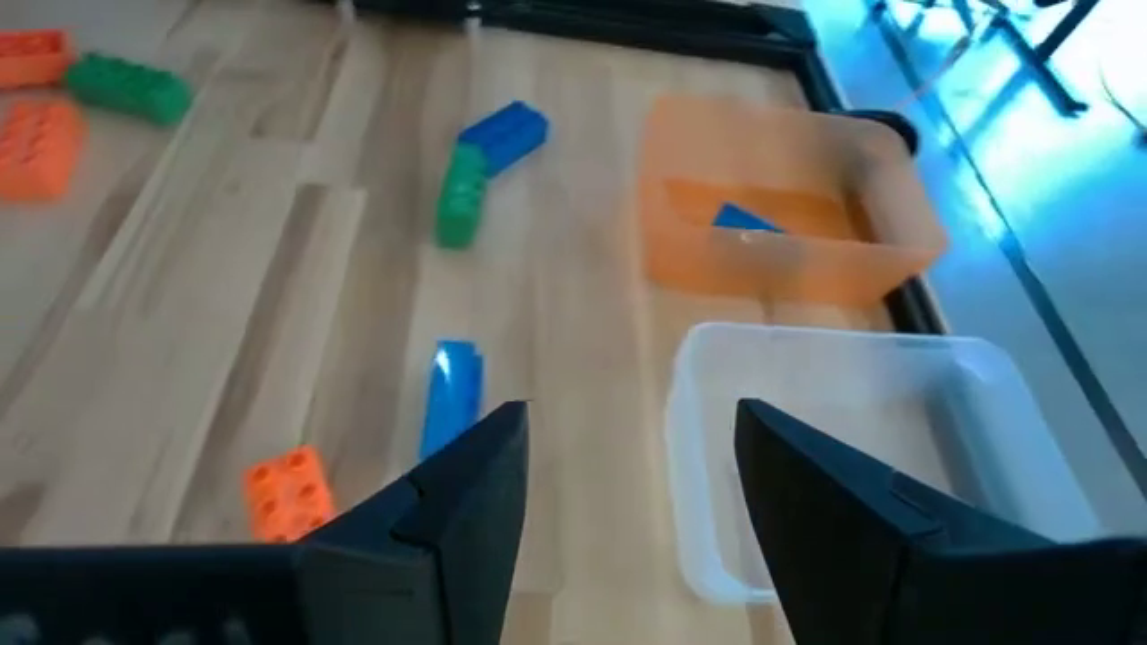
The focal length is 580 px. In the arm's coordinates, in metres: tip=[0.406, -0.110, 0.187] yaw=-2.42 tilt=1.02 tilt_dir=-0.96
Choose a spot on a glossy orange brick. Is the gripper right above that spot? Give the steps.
Glossy orange brick: pixel (284, 481)
Spot straight below the gripper: (532, 619)
Offset right in the image ≈ -0.115 m
Offset up in the image ≈ 0.048 m
Image right, in the arm's axes = (cos(yaw), sin(yaw)) = (cos(-2.42), sin(-2.42)) = (-0.751, -0.661)
Image up, in the arm's axes = (-sin(yaw), cos(yaw)) = (0.661, -0.751)
Move = offset right * image right + offset up * image up = -0.115 * (-0.751, -0.661) + 0.048 * (0.661, -0.751) = (0.118, 0.040) m
Target = tip + move = (0.406, -0.110) + (0.118, 0.040) = (0.524, -0.070) m
Length of the move = sqrt(0.118^2 + 0.040^2) = 0.125 m
Lined up (within 0.02 m)? 0.125 >= 0.02, so no
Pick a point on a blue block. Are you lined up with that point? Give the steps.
Blue block: pixel (456, 368)
Spot straight below the gripper: (532, 619)
Offset right in the image ≈ -0.048 m
Offset up in the image ≈ 0.106 m
Image right, in the arm's axes = (cos(yaw), sin(yaw)) = (cos(-2.42), sin(-2.42)) = (-0.751, -0.661)
Image up, in the arm's axes = (-sin(yaw), cos(yaw)) = (0.661, -0.751)
Move = offset right * image right + offset up * image up = -0.048 * (-0.751, -0.661) + 0.106 * (0.661, -0.751) = (0.106, -0.048) m
Target = tip + move = (0.406, -0.110) + (0.106, -0.048) = (0.512, -0.158) m
Length of the move = sqrt(0.106^2 + (-0.048)^2) = 0.116 m
Lined up (within 0.02 m)? 0.116 >= 0.02, so no
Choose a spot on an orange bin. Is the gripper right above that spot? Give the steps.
Orange bin: pixel (810, 169)
Spot straight below the gripper: (532, 619)
Offset right in the image ≈ 0.195 m
Offset up in the image ≈ 0.316 m
Image right, in the arm's axes = (cos(yaw), sin(yaw)) = (cos(-2.42), sin(-2.42)) = (-0.751, -0.661)
Image up, in the arm's axes = (-sin(yaw), cos(yaw)) = (0.661, -0.751)
Move = offset right * image right + offset up * image up = 0.195 * (-0.751, -0.661) + 0.316 * (0.661, -0.751) = (0.062, -0.366) m
Target = tip + move = (0.406, -0.110) + (0.062, -0.366) = (0.468, -0.476) m
Length of the move = sqrt(0.062^2 + (-0.366)^2) = 0.371 m
Lined up (within 0.02 m)? 0.371 >= 0.02, so no
